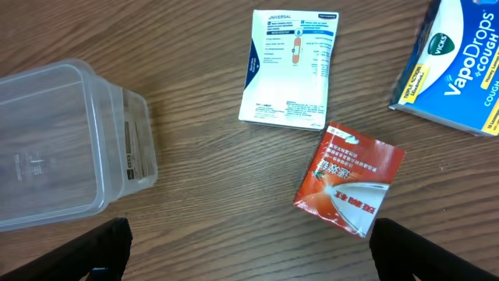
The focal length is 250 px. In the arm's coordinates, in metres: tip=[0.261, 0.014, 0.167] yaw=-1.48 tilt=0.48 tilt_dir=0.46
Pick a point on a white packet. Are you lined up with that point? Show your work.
White packet: pixel (293, 34)
Spot straight below the gripper: (279, 174)
Offset right in the image: about 0.014 m
Offset up in the image: about 0.134 m
Image right, in the arm's axes = (cos(yaw), sin(yaw)) = (cos(-1.48), sin(-1.48)) = (0.091, -0.996)
Image up, in the arm's axes = (-sin(yaw), cos(yaw)) = (0.996, 0.091)
Move = offset right * image right + offset up * image up = 0.014 * (0.091, -0.996) + 0.134 * (0.996, 0.091) = (0.135, -0.002) m
Target = tip + move = (0.261, 0.014) + (0.135, -0.002) = (0.396, 0.012) m
Distance to move = sqrt(0.135^2 + (-0.002)^2) = 0.135 m
Lined up (within 0.02 m)? 0.135 >= 0.02, so no
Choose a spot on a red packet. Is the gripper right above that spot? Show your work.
Red packet: pixel (355, 163)
Spot straight below the gripper: (279, 174)
Offset right in the image: about 0.071 m
Offset up in the image: about 0.016 m
Image right, in the arm's axes = (cos(yaw), sin(yaw)) = (cos(-1.48), sin(-1.48)) = (0.091, -0.996)
Image up, in the arm's axes = (-sin(yaw), cos(yaw)) = (0.996, 0.091)
Move = offset right * image right + offset up * image up = 0.071 * (0.091, -0.996) + 0.016 * (0.996, 0.091) = (0.022, -0.069) m
Target = tip + move = (0.261, 0.014) + (0.022, -0.069) = (0.283, -0.055) m
Distance to move = sqrt(0.022^2 + (-0.069)^2) = 0.072 m
Lined up (within 0.02 m)? 0.072 >= 0.02, so no
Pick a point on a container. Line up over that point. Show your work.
Container: pixel (79, 158)
Spot straight below the gripper: (279, 174)
Offset right in the image: about -0.259 m
Offset up in the image: about 0.012 m
Image right, in the arm's axes = (cos(yaw), sin(yaw)) = (cos(-1.48), sin(-1.48)) = (0.091, -0.996)
Image up, in the arm's axes = (-sin(yaw), cos(yaw)) = (0.996, 0.091)
Move = offset right * image right + offset up * image up = -0.259 * (0.091, -0.996) + 0.012 * (0.996, 0.091) = (-0.012, 0.259) m
Target = tip + move = (0.261, 0.014) + (-0.012, 0.259) = (0.249, 0.273) m
Distance to move = sqrt((-0.012)^2 + 0.259^2) = 0.259 m
Lined up already (within 0.02 m)? 0.259 >= 0.02, so no
